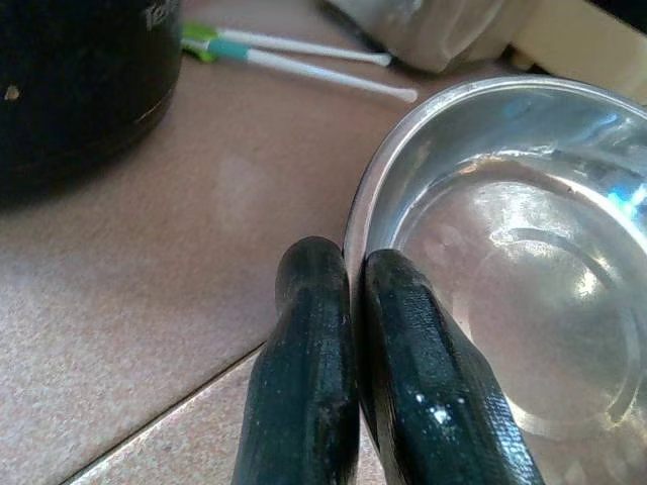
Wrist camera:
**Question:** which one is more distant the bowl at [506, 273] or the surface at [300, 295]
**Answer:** the bowl at [506, 273]

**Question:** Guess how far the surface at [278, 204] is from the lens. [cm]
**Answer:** 16.6 centimeters

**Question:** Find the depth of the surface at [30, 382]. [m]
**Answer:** 0.106 meters

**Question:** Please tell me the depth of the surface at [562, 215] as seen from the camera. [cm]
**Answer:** 16.3 centimeters

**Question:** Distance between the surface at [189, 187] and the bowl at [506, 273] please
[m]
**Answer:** 0.124 meters

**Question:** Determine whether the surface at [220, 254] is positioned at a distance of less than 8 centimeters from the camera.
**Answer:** nope

